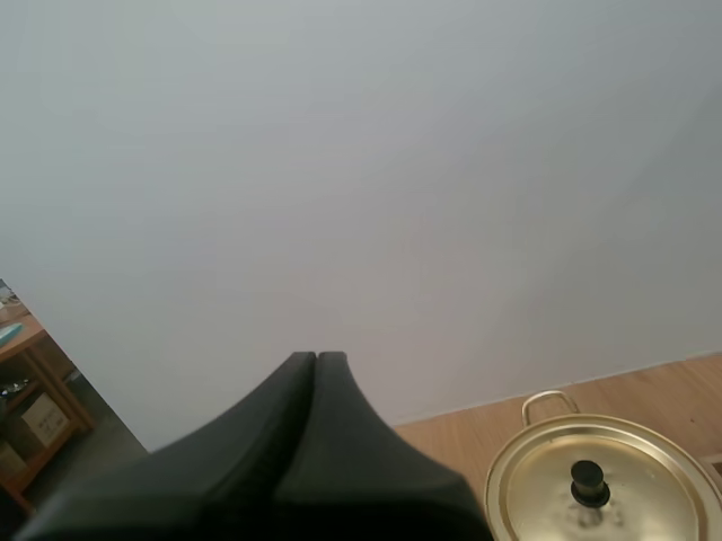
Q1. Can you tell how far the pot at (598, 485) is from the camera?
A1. About 32.6cm.

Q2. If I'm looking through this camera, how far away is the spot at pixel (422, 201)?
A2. About 45.7cm.

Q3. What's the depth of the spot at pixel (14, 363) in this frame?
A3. About 241.5cm.

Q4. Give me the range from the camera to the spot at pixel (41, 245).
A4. About 49.3cm.

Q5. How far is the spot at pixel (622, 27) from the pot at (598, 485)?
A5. About 38.2cm.

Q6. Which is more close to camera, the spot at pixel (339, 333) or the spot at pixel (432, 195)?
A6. The spot at pixel (432, 195).

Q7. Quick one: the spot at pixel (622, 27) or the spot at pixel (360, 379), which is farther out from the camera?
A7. The spot at pixel (360, 379).

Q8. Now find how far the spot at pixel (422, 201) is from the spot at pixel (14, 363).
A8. About 288.3cm.

